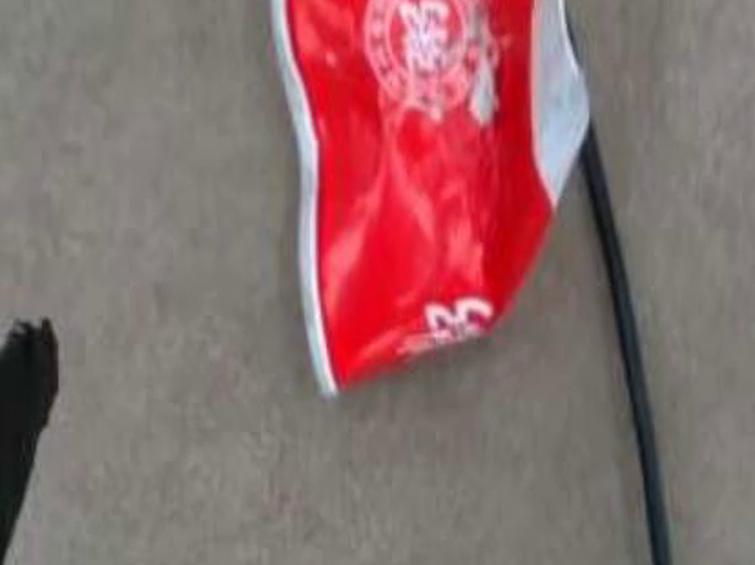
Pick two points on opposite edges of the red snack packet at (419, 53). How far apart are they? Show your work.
True size ≈ 9.3 cm
Endpoints: (280, 60), (569, 46)
Size in the image = sqrt((569 - 280)^2 + (60 - 46)^2) = 289 px
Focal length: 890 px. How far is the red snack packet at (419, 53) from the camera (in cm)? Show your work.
Distance = focal length * true size / size in the image = 890 * 9.3 / 289 = 28.6 cm
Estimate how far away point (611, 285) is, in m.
0.30
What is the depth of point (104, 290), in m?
0.29
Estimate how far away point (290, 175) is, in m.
0.30
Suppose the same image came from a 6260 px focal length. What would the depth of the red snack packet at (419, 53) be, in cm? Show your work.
Distance = focal length * true size / size in the image = 6260 * 9.3 / 289 = 201.4 cm
